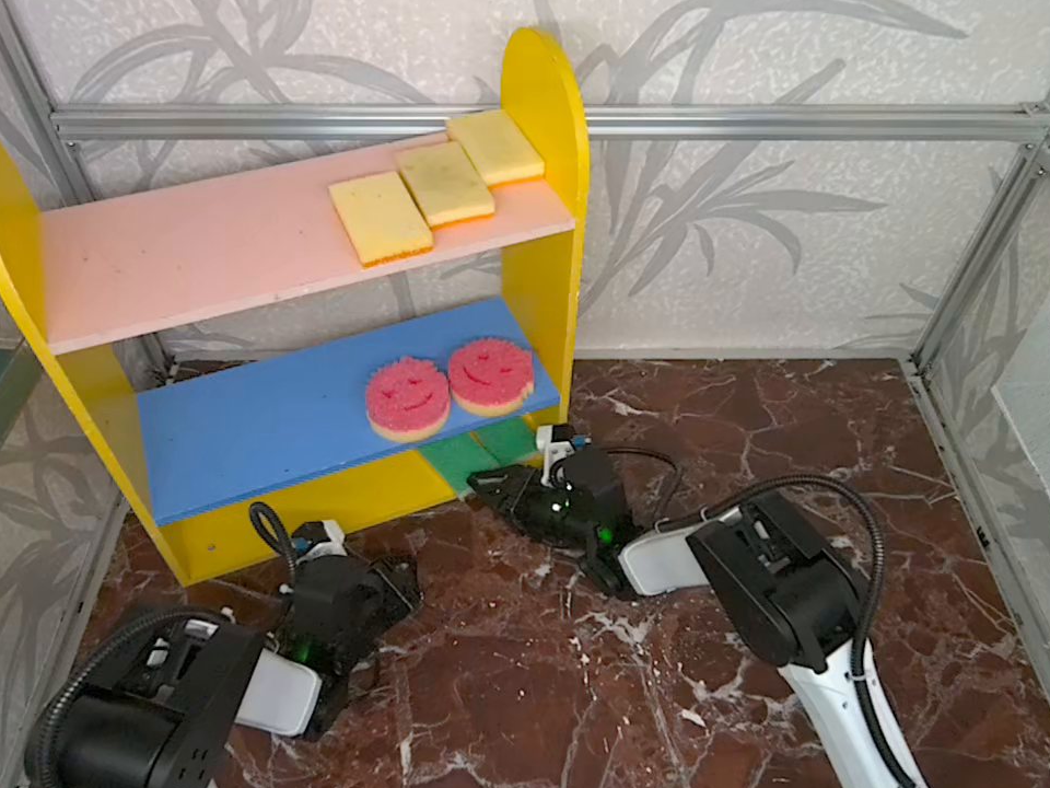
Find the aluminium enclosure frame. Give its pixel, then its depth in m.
(992, 117), 0.969 m
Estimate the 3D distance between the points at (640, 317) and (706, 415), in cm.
18.4
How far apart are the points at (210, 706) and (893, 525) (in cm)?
88.5
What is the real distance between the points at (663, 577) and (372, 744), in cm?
36.5
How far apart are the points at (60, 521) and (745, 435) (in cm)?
92.4
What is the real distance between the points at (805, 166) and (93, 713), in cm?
99.1
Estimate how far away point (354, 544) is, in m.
1.03
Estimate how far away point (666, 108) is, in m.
0.97
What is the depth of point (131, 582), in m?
1.00
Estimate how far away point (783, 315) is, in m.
1.23
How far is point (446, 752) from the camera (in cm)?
86.2
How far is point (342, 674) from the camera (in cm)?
75.4
